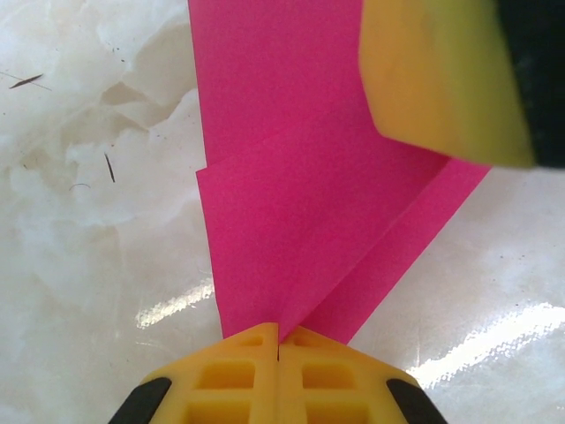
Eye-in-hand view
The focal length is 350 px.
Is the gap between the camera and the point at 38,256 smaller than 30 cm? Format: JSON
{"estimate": true}

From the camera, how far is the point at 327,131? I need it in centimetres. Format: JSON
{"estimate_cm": 10.0}

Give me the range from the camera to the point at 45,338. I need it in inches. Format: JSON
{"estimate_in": 4.5}

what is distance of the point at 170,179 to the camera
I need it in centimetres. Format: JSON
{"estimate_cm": 11.3}

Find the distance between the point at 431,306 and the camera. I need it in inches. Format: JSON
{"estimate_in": 4.1}

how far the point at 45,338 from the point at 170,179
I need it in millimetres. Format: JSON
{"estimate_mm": 68}

